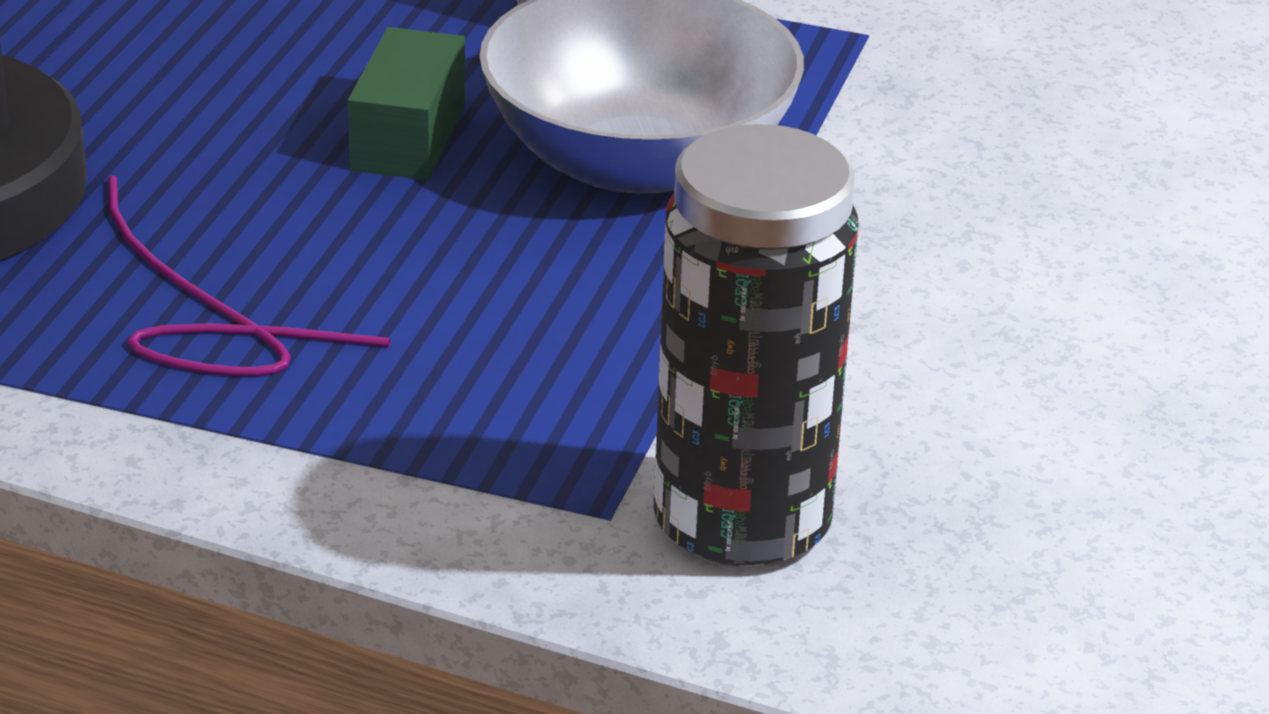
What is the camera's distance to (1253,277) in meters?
1.22

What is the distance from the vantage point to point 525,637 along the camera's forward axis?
3.327 feet

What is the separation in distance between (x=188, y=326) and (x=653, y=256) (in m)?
0.20

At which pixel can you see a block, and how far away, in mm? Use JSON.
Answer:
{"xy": [407, 103], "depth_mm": 1242}

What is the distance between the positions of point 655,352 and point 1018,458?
0.15 metres

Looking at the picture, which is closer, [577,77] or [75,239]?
[75,239]

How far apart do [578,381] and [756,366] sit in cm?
16.1

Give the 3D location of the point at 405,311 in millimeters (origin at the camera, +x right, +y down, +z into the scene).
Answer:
(-93, -19, 1175)

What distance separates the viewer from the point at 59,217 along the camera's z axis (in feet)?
3.97

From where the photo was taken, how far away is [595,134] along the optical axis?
119.6cm

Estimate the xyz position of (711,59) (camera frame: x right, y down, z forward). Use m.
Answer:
(0.035, -0.135, 1.305)

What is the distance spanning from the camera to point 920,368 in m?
1.16

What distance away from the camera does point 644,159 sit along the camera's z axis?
120.5cm

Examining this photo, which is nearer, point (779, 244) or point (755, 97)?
point (779, 244)

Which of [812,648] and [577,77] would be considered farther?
[577,77]

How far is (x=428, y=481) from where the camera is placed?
108.5cm

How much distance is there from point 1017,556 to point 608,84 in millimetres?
354

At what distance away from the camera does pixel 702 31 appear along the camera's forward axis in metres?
1.31
